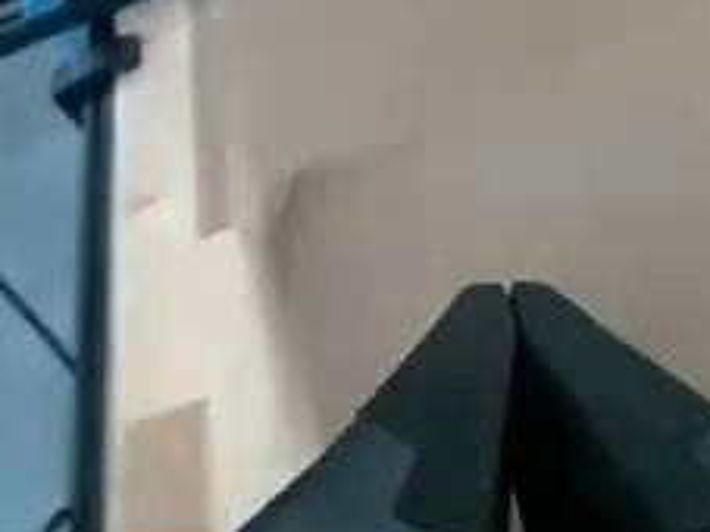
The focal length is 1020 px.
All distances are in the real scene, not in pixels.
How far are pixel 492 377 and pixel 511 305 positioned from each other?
0.060ft

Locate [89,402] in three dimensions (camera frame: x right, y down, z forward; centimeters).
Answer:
(-12.7, 6.4, 50.6)

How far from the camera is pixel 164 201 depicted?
0.557 metres

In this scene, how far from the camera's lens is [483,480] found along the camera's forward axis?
0.065 meters

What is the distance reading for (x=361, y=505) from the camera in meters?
0.062

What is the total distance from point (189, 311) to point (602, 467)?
450mm

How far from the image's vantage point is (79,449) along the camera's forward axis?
1.618 ft

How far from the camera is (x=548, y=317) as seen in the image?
3.67 inches

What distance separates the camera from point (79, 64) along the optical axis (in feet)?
2.069

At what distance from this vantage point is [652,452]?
0.226ft

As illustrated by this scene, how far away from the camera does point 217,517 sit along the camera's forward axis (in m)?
0.446

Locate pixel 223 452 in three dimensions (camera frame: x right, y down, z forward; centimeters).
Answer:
(-5.7, 8.0, 46.1)

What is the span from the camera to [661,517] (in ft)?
0.204

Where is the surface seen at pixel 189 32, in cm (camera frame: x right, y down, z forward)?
(-10.2, -14.4, 62.3)
